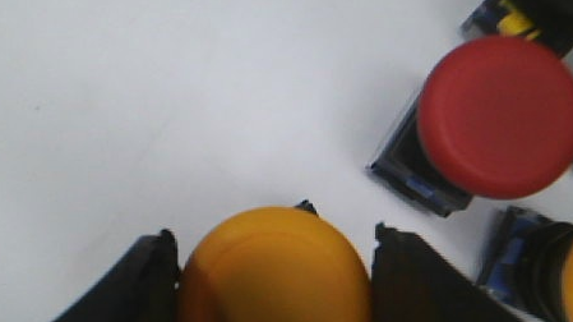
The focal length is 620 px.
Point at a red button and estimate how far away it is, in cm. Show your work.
Position in the image: (499, 119)
Opposite edges: (443, 59), (560, 175)
Span in pixels = √((560 − 443)² + (175 − 59)²) = 165 px
True span ≈ 3.8 cm
Depth = focal length × true span ÷ span in pixels = 620 × 3.8 ÷ 165 = 14.3 cm
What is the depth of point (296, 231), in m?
0.129
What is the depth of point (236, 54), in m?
0.225
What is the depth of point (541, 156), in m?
0.144
